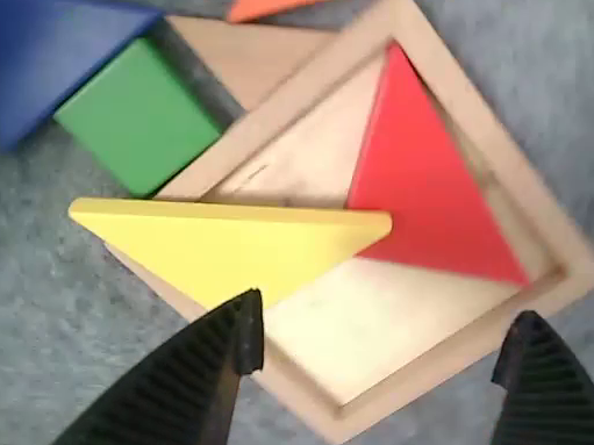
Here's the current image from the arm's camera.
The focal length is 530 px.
Input: Okay, the square wooden tray seen at column 462, row 349 versus the green square seen at column 140, row 115: which one's closer to the camera? Tell me briefly.
Output: Should be the green square.
Input: is the bare wood triangle seen at column 240, row 57 further away than 0.4 m from cam
Output: no
Input: camera to pixel column 247, row 386 longer than camera to the red triangle seen at column 424, row 179?
Output: yes
